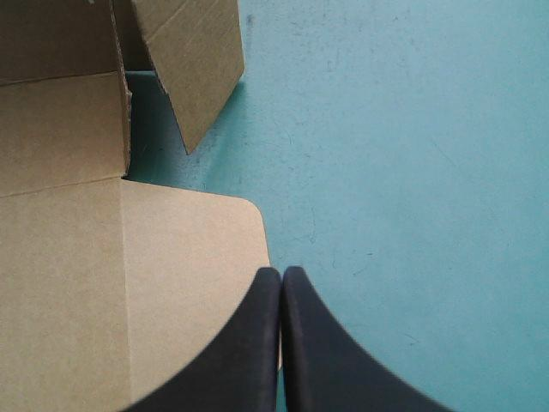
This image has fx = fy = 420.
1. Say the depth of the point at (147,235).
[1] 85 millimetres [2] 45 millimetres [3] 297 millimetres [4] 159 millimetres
[3] 297 millimetres
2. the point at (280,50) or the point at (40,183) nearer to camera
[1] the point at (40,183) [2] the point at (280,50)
[1] the point at (40,183)
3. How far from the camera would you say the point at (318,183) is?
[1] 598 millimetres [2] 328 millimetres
[2] 328 millimetres
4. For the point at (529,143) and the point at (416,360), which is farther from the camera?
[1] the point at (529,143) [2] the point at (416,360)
[1] the point at (529,143)
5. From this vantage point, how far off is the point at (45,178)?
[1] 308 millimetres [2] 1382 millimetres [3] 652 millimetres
[1] 308 millimetres
